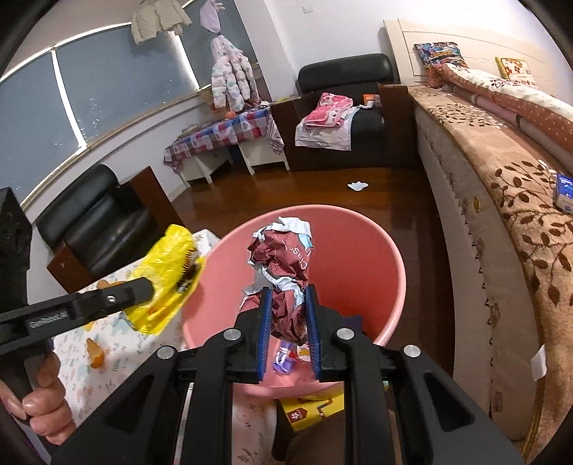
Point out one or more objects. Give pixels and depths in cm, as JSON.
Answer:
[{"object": "pink bin", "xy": [376, 250], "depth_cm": 21.4}]

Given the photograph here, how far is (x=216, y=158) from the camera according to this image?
6.838 ft

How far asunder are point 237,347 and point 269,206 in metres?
1.307

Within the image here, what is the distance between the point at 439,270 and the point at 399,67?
1523 millimetres

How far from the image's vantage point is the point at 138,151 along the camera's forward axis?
63.17 inches

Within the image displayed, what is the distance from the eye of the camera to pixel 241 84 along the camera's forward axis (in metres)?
1.510

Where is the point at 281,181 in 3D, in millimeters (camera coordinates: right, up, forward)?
(-48, 397, 1565)

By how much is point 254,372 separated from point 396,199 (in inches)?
44.32

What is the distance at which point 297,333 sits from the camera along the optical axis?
110 mm

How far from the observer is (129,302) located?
4.67 inches

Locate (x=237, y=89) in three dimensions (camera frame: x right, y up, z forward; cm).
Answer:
(-42.0, 121.0, 150.3)

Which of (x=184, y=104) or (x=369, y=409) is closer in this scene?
(x=369, y=409)

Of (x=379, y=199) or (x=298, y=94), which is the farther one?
(x=298, y=94)

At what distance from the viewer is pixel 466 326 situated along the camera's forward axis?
335 millimetres

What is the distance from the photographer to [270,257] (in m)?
0.132

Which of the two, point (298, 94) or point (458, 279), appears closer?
point (458, 279)

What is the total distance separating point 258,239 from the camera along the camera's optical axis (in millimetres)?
141

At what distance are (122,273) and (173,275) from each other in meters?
0.309
